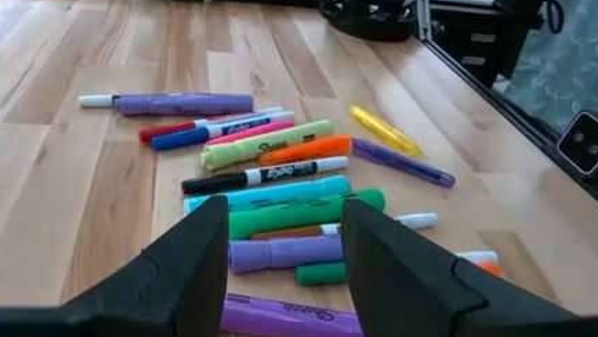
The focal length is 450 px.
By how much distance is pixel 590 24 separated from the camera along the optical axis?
8.570 feet

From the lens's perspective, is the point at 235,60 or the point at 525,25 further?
the point at 525,25

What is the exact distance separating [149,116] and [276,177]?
13.6 cm

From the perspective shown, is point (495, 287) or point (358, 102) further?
point (358, 102)

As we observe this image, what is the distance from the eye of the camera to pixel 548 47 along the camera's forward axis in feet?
9.346

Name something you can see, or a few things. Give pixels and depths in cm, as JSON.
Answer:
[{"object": "markers", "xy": [278, 189], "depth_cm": 31.5}]

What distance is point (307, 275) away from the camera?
268mm

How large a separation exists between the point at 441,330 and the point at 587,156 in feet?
1.375

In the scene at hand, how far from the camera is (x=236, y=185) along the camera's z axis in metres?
0.326

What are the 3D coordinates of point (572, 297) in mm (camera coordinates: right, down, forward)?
(173, 82, 307)

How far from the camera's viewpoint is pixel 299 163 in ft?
1.165

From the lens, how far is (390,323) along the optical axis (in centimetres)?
8.4

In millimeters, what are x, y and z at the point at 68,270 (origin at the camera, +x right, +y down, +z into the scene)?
(-132, 58, 247)

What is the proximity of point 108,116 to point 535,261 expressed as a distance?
0.350 meters

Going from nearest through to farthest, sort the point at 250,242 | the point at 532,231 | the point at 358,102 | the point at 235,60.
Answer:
the point at 250,242 → the point at 532,231 → the point at 358,102 → the point at 235,60

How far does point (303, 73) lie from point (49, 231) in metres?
0.334

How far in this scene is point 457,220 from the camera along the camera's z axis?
1.148 ft

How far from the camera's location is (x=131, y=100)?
38.0 centimetres
